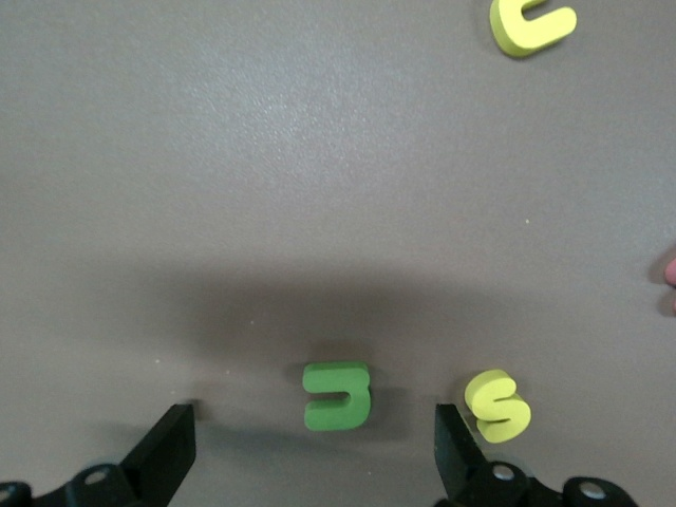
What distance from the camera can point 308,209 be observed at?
14.3cm

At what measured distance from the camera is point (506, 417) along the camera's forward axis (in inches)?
5.90

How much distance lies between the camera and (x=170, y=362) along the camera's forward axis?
0.146m

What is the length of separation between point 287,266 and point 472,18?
107mm

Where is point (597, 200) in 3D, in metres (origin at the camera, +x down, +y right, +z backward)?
(-0.021, 0.094, -0.149)

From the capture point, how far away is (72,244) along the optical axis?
0.139 metres

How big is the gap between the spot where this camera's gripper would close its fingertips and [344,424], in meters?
0.021

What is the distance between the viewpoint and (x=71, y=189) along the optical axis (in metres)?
0.137

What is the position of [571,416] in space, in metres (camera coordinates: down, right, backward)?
(0.062, 0.090, -0.159)

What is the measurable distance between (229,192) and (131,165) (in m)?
0.034

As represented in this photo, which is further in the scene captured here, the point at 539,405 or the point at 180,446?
the point at 539,405

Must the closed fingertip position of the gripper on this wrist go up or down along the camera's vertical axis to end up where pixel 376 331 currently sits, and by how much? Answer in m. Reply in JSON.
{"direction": "up", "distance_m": 0.036}

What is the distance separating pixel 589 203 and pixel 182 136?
147 millimetres

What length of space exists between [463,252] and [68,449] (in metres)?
0.160

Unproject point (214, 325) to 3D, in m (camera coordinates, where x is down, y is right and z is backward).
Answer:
(0.024, -0.045, -0.145)

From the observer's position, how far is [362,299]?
14.8 centimetres

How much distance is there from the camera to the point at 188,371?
0.481ft

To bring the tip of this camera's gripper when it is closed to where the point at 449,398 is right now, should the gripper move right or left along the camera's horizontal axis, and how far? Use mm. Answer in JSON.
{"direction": "right", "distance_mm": 51}

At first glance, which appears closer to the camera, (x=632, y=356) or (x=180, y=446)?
(x=180, y=446)

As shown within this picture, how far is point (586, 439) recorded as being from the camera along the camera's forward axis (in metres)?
0.160

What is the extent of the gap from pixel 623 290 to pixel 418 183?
89 mm

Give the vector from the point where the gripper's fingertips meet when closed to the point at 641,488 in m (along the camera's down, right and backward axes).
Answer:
(0.031, 0.132, 0.000)

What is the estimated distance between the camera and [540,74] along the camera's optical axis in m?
0.143

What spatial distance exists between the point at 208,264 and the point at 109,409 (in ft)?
0.211
